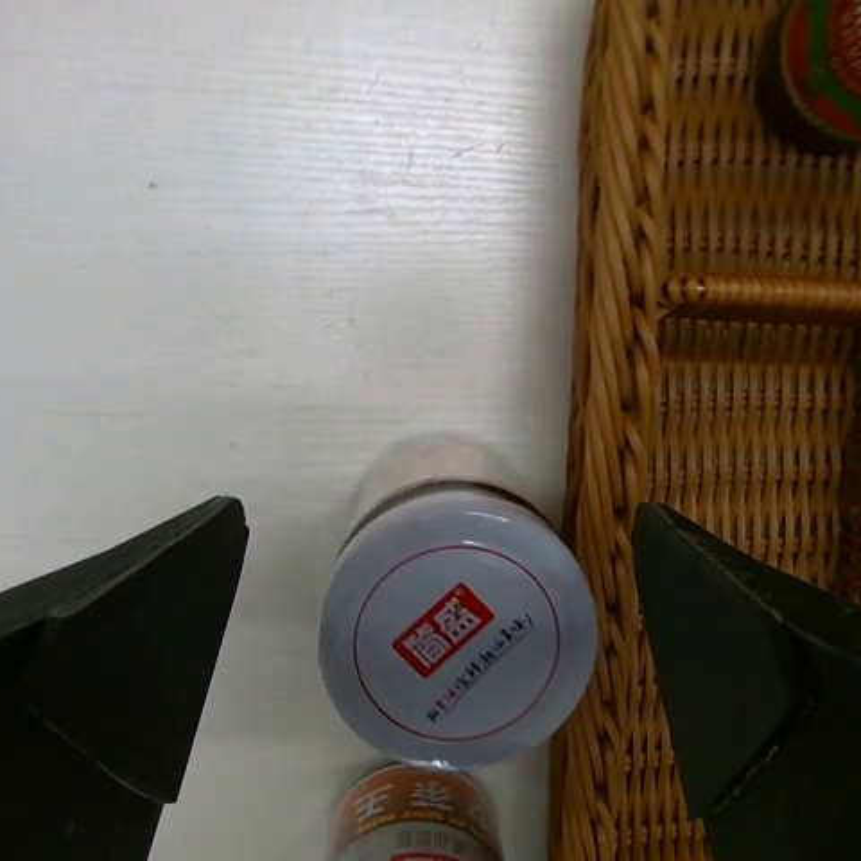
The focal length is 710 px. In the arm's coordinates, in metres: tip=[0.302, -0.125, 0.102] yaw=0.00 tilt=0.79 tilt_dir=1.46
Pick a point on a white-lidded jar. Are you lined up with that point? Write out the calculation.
White-lidded jar: at (458, 621)
Going straight down, the gripper lands at: (434, 516)
Offset right in the image ≈ 0.004 m
Offset up in the image ≈ -0.022 m
Image right, in the arm's axes = (cos(yaw), sin(yaw)) = (cos(0.00), sin(0.00)) = (1.000, 0.000)
Image up, in the arm's axes = (-sin(yaw), cos(yaw)) = (0.000, 1.000)
Move = offset right × image right + offset up × image up = 0.004 × (1.000, 0.000) + (-0.022) × (0.000, 1.000) = (0.004, -0.022) m
Goal = tip + move = (0.302, -0.125) + (0.004, -0.022) = (0.306, -0.147) m
Distance to move = √(0.004² + (-0.022)²) = 0.022 m
Lined up (within 0.02 m)? 0.022 ≥ 0.02, so no
